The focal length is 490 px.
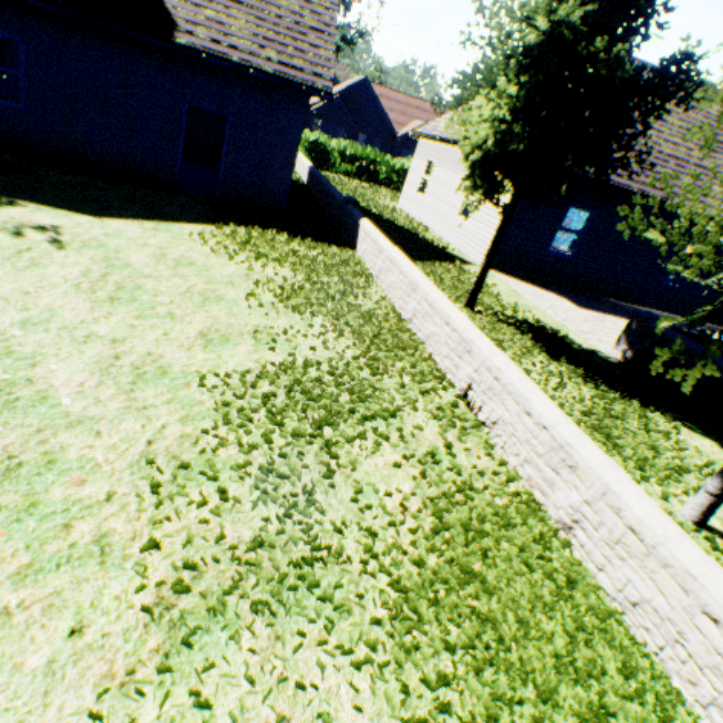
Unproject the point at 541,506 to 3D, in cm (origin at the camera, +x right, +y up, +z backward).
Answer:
(183, -151, -517)

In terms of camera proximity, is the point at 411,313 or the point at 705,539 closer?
the point at 705,539

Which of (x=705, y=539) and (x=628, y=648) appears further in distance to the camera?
(x=705, y=539)

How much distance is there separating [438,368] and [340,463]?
3320 millimetres

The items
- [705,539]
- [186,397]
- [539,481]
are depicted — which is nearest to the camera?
[186,397]

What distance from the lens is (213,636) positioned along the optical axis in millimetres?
2808

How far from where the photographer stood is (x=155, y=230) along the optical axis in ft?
32.0

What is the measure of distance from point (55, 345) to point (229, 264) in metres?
4.63

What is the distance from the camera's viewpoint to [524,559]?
4.31 metres

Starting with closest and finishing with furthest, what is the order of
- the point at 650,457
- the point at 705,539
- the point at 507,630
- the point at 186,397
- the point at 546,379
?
the point at 507,630 < the point at 186,397 < the point at 705,539 < the point at 650,457 < the point at 546,379

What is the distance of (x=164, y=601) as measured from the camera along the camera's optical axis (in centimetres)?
284

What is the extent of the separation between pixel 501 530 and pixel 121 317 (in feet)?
16.5

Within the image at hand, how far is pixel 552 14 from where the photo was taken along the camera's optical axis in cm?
872

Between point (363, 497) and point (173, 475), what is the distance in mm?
1685

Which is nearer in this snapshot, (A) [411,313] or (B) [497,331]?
(A) [411,313]

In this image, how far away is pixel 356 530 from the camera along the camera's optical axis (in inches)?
158

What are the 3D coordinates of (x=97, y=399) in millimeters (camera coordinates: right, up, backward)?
(-2519, -363, -4434)

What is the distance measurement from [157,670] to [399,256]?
353 inches

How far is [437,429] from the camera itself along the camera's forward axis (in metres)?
6.01

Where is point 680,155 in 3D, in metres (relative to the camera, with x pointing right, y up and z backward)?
(11.07, 7.14, -18.71)

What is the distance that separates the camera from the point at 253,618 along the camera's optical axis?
2947mm

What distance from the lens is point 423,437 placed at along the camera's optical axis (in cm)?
574

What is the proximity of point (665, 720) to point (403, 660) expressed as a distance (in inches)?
71.7
